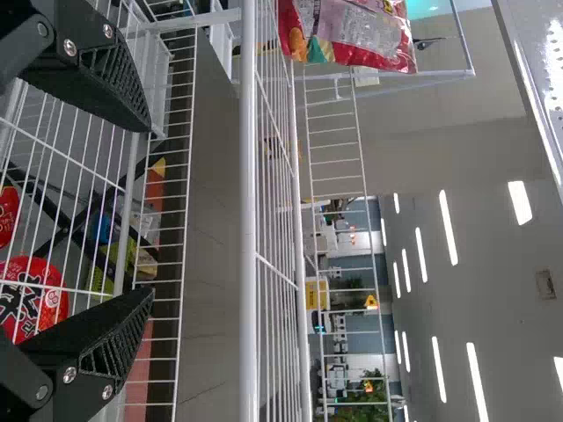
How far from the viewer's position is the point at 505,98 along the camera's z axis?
1547 mm

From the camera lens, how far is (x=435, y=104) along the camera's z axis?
1596 millimetres

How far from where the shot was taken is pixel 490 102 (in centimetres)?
155.4

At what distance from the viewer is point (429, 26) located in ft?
5.618

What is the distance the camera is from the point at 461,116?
1559 millimetres

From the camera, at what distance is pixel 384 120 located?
5.303 feet

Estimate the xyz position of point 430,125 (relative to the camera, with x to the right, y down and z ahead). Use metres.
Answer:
(0.662, -0.383, 1.574)

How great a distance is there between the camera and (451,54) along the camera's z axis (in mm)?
1650

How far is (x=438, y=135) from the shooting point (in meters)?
1.597

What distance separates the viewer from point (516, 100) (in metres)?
1.534
